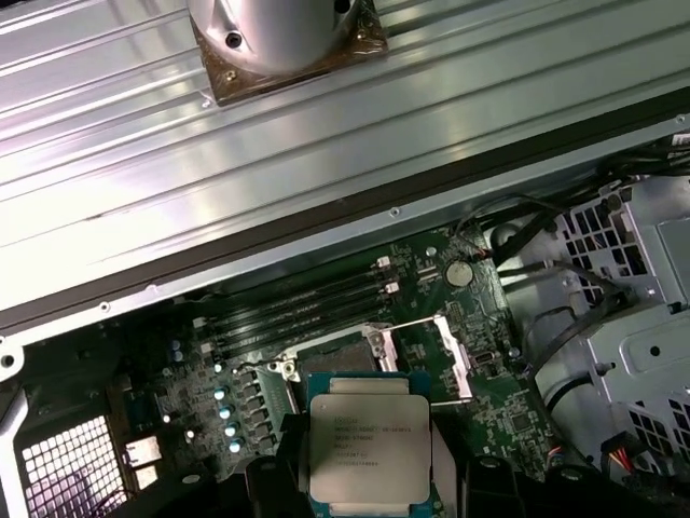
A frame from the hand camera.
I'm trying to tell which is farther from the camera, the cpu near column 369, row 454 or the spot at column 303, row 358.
the spot at column 303, row 358
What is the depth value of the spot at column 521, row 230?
around 13.7 in
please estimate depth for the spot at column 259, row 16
around 12.3 in
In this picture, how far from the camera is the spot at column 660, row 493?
around 9.4 in
